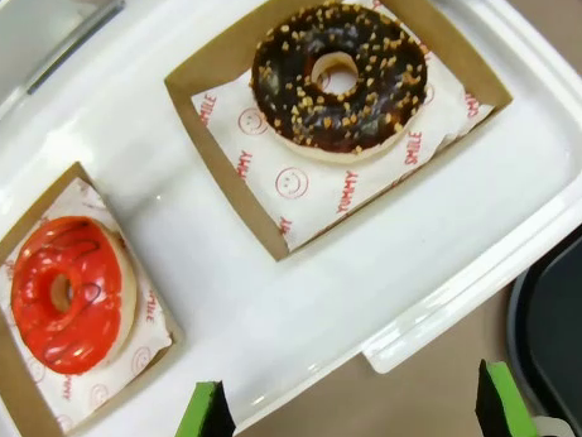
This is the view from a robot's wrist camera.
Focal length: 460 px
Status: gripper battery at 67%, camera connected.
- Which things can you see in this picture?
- Two donuts, cardboard boxes, printed paper, white surface, gripper fingers, black object
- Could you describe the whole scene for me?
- Two donuts sit in open brown cardboard boxes lined with printed paper, on a shiny white surface. One has dark icing with chopped bits on top, and the other has glossy red icing with dark drizzle. Green and black gripper fingers show at the bottom edge, and part of a black object is at the right.
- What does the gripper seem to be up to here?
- Possibly handling boxed donuts
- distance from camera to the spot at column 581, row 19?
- 0.242 m.
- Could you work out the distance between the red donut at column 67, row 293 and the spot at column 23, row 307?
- 0.032 m.
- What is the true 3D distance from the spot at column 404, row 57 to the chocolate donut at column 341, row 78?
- 0.036 m.
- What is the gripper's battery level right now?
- The gripper battery is at 67%.
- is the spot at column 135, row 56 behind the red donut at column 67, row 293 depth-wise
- Yes.
